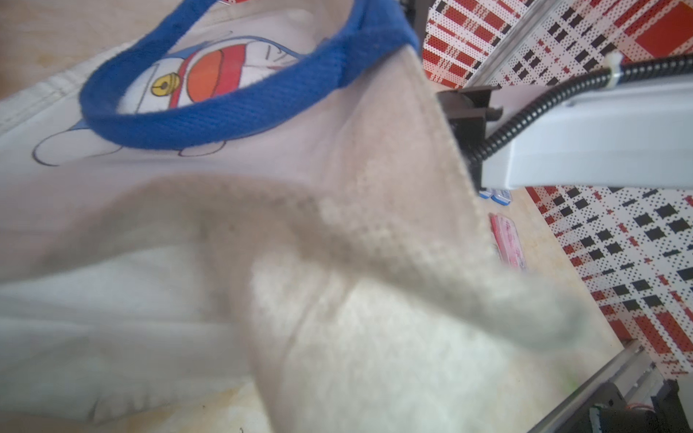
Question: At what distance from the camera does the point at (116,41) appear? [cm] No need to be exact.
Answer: Approximately 31 centimetres

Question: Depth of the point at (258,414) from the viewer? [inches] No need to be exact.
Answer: Approximately 8 inches

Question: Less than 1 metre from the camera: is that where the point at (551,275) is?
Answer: Yep

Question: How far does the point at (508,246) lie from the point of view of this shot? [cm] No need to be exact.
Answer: Approximately 46 centimetres

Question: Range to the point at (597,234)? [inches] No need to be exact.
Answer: Approximately 23 inches

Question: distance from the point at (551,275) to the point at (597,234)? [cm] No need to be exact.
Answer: Approximately 21 centimetres

